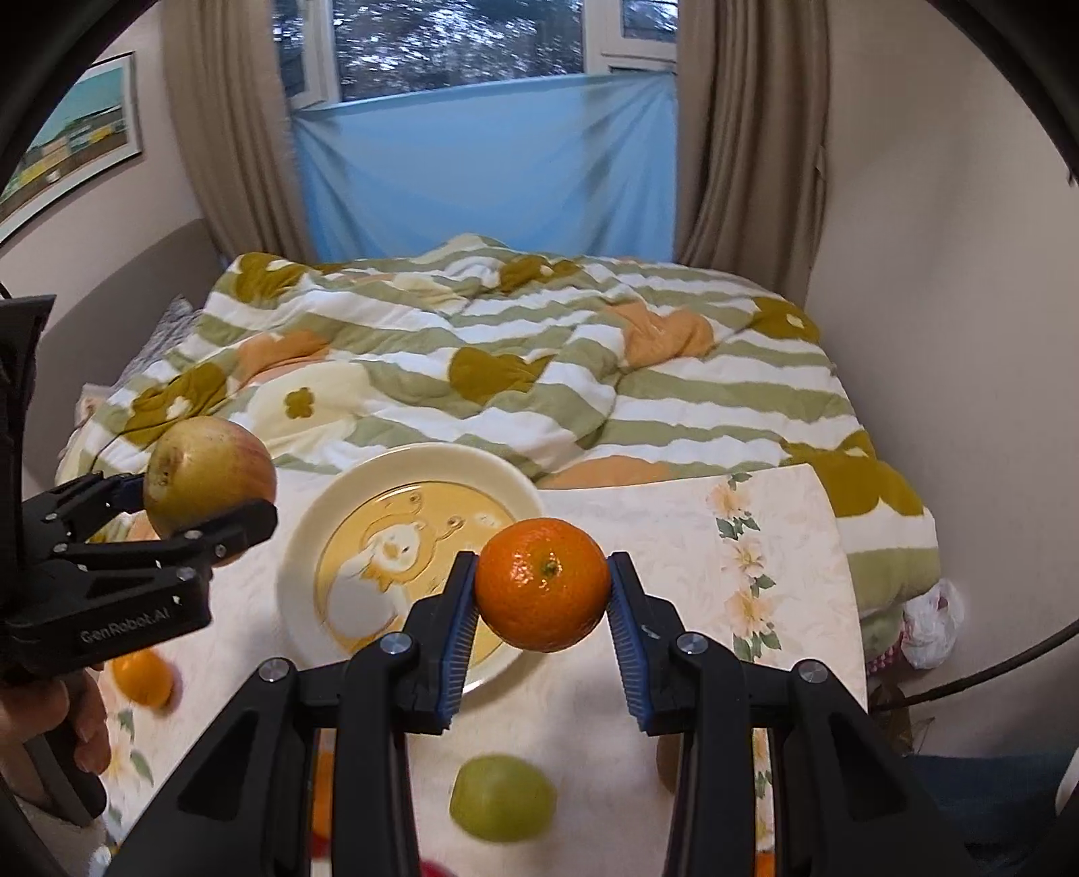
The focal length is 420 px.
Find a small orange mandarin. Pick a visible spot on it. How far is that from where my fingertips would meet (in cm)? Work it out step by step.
Where the fingertips would meet: at (543, 575), depth: about 12.9 cm
Small orange mandarin: at (541, 584), depth: about 9.6 cm
Ahead = object depth - fingertip depth = 9.6 - 12.9 = -3.3 cm
Right of the fingertips: about -0.1 cm
Down from the fingertips: about -0.7 cm
Distance = sqrt(ahead^2 + right^2 + down^2) = sqrt((-3.3)^2 + (-0.1)^2 + (-0.7)^2) = 3.4 cm
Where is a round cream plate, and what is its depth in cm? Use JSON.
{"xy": [520, 490], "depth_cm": 29.4}
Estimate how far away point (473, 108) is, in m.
0.957
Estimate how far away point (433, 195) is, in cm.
119.0
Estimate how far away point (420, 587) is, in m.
0.271
